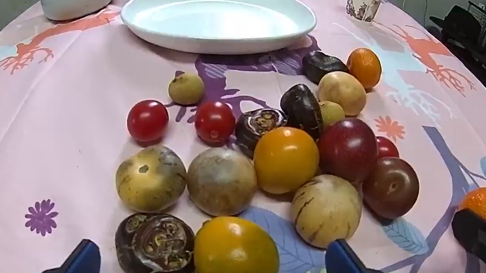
If you pan a magnifier upward starting at the photo's bottom edge, which of the yellow tomato at 285,155 or the dark wrinkled fruit at 155,244 does it pass over first?
The dark wrinkled fruit
In pixel coordinates with the origin at the top-left and y increasing downward, which has the smaller y value: the yellow tomato at 285,155 or the dark wrinkled fruit at 155,244?
The yellow tomato
Does a tool sliding straight from the dark wrinkled fruit at 155,244 to the yellow tomato at 285,155 move toward the image's left edge?
No
Would the dark wrinkled fruit at 155,244 appear on the right or left if this photo were shown unmirrored?
Left
